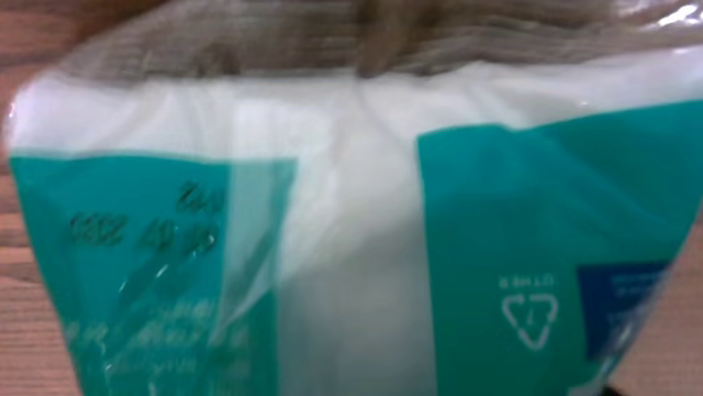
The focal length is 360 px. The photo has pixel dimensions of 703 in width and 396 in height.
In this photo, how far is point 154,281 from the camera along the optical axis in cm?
9.6

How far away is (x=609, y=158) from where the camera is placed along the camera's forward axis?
0.304 feet

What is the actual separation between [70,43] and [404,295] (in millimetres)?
98

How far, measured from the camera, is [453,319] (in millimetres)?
101

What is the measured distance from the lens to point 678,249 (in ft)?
0.32

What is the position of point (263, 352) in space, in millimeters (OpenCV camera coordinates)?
(-26, 44, 102)

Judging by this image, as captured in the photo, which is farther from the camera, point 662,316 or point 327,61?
point 662,316

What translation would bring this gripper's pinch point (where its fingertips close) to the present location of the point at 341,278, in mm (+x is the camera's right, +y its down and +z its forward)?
(-3, -12, 3)

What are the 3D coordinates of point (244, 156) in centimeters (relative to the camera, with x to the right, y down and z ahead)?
(-2.8, -1.1, 9.0)

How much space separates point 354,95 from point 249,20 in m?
0.03

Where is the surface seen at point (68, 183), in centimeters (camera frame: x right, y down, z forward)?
(-7.2, -0.4, 8.8)

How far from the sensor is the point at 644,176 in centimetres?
9.3

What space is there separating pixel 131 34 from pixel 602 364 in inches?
6.19

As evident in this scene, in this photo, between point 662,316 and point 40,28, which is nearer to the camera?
point 40,28

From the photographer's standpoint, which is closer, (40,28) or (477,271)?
(40,28)

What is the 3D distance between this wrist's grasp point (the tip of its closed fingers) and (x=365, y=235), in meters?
0.02

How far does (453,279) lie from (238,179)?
63mm

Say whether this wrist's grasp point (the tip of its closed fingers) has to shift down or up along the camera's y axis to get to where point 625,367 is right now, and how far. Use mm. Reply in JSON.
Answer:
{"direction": "down", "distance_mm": 20}

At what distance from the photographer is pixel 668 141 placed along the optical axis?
0.294ft

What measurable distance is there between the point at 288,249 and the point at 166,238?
32mm

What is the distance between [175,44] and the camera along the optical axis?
8.1cm

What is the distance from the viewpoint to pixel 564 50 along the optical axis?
0.08 m

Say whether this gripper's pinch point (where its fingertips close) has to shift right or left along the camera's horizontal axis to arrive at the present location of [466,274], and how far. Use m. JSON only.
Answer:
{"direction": "right", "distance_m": 0.032}

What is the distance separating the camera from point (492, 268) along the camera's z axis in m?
0.10

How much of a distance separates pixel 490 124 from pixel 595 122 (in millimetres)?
27
